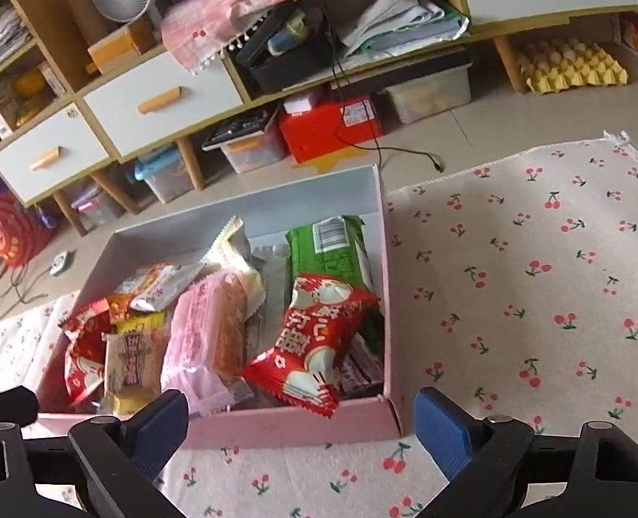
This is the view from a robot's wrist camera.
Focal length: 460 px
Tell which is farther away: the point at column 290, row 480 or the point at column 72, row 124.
point at column 72, row 124

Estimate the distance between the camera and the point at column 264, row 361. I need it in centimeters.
21.7

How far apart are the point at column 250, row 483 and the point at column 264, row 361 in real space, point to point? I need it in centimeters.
7.8

